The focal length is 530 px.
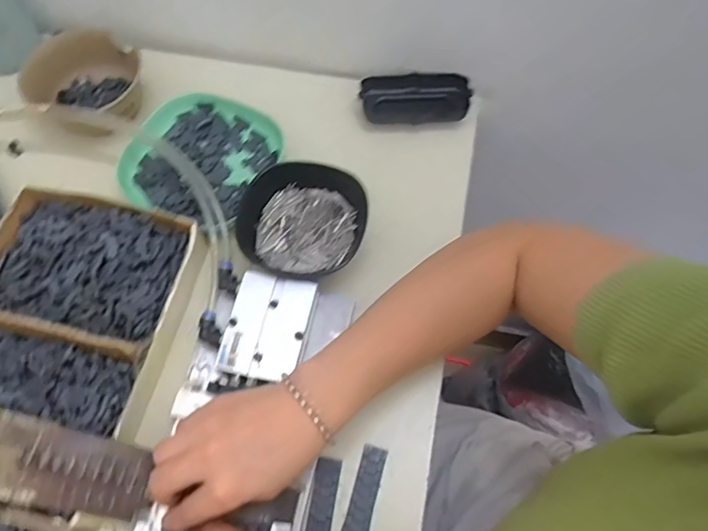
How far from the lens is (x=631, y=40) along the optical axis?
0.871ft

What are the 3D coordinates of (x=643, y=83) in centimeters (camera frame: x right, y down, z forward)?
(16.0, -10.1, 29.3)

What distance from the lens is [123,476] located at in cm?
36.6

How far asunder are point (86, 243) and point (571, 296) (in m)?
0.384

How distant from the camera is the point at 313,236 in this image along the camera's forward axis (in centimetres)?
45.9

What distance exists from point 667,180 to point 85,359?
44.0cm

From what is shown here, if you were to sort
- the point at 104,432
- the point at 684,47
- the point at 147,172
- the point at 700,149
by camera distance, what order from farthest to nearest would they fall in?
the point at 147,172, the point at 104,432, the point at 700,149, the point at 684,47

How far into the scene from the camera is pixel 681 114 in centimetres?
29.9

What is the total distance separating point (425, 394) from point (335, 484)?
0.096 m

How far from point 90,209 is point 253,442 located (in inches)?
10.42

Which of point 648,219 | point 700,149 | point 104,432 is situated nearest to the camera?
point 700,149

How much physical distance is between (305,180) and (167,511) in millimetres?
285

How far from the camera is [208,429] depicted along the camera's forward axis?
1.125 feet

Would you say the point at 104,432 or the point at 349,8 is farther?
the point at 349,8

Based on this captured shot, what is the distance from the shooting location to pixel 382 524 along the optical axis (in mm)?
386

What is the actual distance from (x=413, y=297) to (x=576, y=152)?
0.554 feet

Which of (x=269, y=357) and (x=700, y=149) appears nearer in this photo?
(x=700, y=149)

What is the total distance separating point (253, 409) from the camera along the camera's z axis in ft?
1.130

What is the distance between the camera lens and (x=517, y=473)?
524mm

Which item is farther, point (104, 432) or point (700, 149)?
point (104, 432)

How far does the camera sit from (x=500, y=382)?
974 millimetres

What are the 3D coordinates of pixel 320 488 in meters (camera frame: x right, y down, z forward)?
(-0.025, 0.167, 0.395)

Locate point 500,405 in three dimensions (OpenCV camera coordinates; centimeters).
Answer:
(27.0, 25.9, 97.7)
